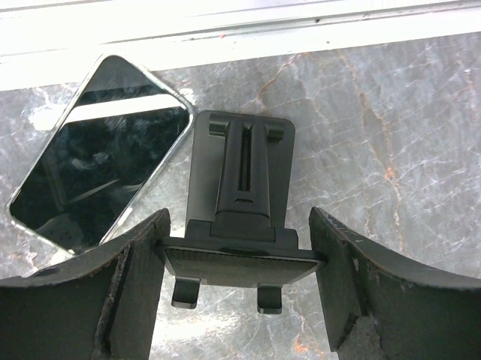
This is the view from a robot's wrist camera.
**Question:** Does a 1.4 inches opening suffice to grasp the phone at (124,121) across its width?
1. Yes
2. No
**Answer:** 2.

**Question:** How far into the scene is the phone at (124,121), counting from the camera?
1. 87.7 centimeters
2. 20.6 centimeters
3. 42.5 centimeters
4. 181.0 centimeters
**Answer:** 2.

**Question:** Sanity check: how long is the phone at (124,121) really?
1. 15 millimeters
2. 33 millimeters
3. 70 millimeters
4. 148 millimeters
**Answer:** 4.

